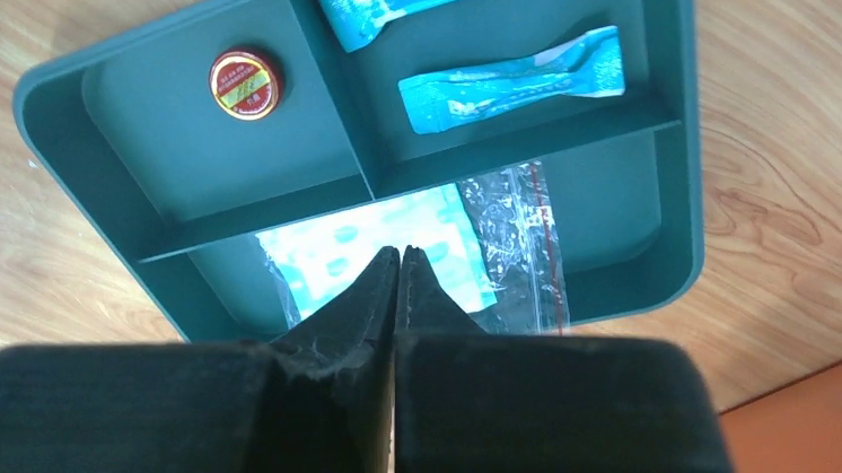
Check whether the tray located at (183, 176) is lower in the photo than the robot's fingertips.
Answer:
no
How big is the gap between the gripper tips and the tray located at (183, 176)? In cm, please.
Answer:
10.7
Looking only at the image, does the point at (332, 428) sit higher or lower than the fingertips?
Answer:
lower
